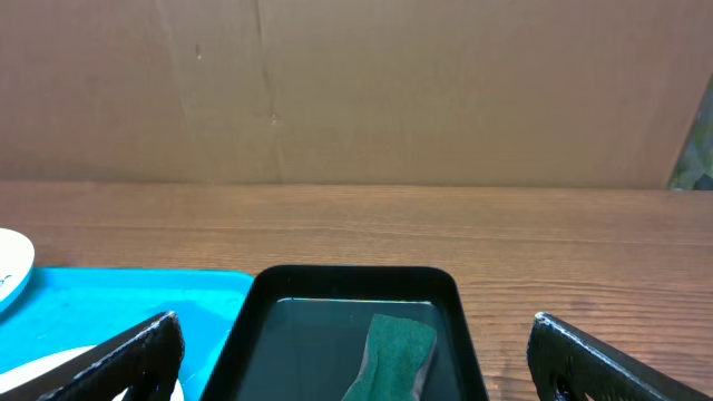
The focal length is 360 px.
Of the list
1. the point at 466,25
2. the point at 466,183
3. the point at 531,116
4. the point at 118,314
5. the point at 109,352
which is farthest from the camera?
the point at 466,183

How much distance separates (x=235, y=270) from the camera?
0.419 metres

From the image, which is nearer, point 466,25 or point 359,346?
point 359,346

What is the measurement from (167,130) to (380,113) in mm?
365

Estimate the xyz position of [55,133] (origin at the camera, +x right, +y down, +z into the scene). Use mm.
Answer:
(-538, -119, 646)

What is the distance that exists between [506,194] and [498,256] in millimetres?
185

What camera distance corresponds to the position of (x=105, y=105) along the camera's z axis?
0.607m

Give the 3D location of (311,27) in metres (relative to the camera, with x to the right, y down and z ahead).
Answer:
(-0.061, -0.250, 0.523)

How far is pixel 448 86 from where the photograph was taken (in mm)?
549

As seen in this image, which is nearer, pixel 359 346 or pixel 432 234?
pixel 359 346

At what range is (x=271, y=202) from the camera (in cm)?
58.0

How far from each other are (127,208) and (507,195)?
1.993 ft

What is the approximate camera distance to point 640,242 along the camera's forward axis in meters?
0.451

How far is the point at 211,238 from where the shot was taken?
0.485 m

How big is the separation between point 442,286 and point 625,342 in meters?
0.161

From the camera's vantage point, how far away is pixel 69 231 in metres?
0.511

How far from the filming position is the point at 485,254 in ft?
1.433
